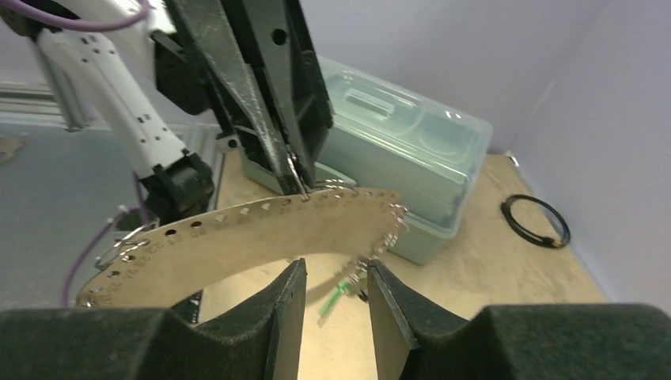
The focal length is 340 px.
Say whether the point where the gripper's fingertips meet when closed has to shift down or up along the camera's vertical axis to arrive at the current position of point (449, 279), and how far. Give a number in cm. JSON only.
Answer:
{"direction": "down", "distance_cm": 12.2}

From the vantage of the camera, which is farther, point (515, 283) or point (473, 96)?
point (473, 96)

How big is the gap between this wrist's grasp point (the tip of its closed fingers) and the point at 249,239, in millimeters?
40

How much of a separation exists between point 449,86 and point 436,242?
1.389ft

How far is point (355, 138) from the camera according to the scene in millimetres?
516

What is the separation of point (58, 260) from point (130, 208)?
0.12 m

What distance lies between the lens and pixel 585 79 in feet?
2.38

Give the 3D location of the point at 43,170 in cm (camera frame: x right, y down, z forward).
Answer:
(-53.8, -4.4, 61.2)

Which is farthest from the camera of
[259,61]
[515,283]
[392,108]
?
[515,283]

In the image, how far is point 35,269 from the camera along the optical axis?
0.49 meters

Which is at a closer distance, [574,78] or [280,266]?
[280,266]

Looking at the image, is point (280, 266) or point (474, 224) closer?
point (280, 266)

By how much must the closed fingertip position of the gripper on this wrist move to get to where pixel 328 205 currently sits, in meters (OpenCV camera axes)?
(-0.004, -0.021, 0.008)

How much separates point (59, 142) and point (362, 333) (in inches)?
26.73

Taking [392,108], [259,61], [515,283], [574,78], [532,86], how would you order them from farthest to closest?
[532,86]
[574,78]
[515,283]
[392,108]
[259,61]

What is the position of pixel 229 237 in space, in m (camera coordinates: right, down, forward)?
(-0.049, 0.019, 0.149)

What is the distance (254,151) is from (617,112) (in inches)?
29.36

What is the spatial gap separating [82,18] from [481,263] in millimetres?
678

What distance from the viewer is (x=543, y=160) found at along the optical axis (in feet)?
2.73

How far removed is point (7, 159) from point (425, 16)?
82.5cm

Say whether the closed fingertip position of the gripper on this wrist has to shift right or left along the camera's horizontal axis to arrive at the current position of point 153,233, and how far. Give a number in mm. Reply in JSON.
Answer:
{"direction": "left", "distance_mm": 72}

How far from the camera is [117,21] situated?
1.036 feet

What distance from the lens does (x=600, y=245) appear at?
0.68 meters

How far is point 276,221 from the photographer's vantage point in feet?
0.51

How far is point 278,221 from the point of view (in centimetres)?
15.5

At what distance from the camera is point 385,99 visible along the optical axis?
0.58 m

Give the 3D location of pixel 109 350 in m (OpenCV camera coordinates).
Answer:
(-0.021, 0.014, 0.031)
